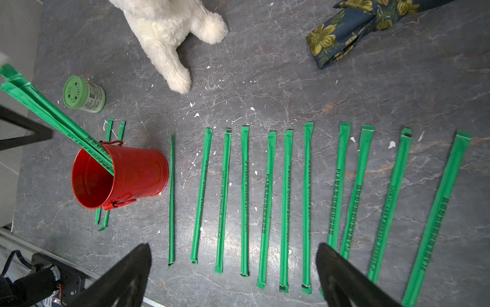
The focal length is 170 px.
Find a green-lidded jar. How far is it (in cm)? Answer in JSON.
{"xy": [84, 96], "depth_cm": 37.5}
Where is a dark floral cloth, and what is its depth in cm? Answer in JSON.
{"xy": [363, 16], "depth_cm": 23.1}
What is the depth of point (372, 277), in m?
0.234
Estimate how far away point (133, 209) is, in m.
0.371
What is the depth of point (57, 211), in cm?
45.1
